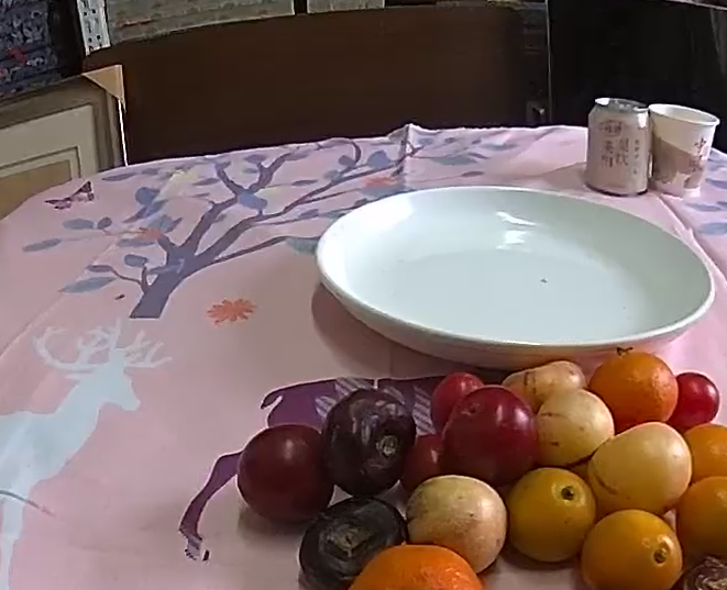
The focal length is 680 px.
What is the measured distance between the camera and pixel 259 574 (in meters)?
0.25

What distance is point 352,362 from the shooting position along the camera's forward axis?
0.38 meters

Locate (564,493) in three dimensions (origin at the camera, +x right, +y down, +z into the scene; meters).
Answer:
(0.076, 0.072, 0.236)

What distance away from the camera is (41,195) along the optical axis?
794 mm

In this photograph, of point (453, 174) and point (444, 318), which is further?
point (453, 174)

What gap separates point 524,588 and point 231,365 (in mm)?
219

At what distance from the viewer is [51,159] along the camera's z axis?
1293 millimetres

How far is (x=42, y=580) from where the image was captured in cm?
24.3

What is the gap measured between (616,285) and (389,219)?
6.81 inches

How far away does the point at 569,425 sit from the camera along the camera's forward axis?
265 mm

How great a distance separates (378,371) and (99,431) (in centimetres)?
15.7

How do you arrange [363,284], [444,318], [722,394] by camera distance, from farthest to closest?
[363,284] → [444,318] → [722,394]

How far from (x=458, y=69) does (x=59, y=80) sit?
0.82 m

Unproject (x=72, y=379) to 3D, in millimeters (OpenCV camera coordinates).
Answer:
(-177, 45, 384)

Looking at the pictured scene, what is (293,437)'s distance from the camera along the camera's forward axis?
26.6 cm

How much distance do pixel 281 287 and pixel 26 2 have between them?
50.10 inches

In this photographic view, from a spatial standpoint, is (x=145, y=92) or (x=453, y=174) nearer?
(x=453, y=174)

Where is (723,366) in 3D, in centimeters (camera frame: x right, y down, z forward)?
(21.5, 3.3, 36.4)

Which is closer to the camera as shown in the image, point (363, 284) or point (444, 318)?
point (444, 318)

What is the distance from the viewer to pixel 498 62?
53.25 inches

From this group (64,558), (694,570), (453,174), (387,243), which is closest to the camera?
(694,570)

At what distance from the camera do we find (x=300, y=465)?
259mm
